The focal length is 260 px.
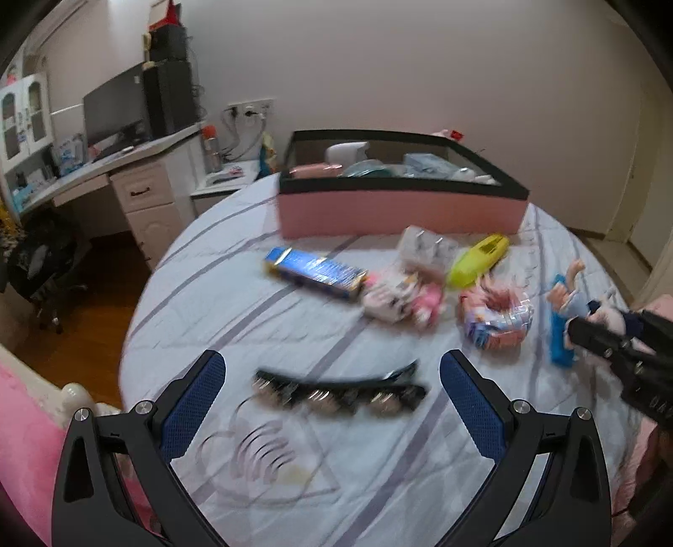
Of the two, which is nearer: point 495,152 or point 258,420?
point 258,420

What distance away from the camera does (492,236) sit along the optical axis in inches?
8.98

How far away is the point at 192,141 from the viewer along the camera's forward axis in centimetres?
98.5

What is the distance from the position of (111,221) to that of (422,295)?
2296mm

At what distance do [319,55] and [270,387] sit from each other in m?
1.423

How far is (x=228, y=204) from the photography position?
29.9cm

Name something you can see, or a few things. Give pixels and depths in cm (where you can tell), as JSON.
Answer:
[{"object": "black strip", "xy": [341, 394], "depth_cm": 12.2}, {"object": "blue carton", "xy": [313, 274], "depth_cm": 18.5}, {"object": "monitor", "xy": [114, 110]}, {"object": "white desk", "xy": [139, 189], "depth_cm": 82.1}]

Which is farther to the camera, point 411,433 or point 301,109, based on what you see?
point 301,109

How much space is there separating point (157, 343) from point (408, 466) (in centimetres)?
17.4

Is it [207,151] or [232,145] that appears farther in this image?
[232,145]

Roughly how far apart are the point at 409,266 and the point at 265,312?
103 mm

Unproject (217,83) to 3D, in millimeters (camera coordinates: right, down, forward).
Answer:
(-592, -1022, 985)

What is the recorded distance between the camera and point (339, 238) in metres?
0.242

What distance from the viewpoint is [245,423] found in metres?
0.115

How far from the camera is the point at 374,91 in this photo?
1.088 metres

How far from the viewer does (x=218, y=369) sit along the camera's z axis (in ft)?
0.328

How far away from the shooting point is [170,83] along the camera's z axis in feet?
2.412

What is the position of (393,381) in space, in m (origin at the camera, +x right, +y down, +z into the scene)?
(0.033, 0.055, 0.126)
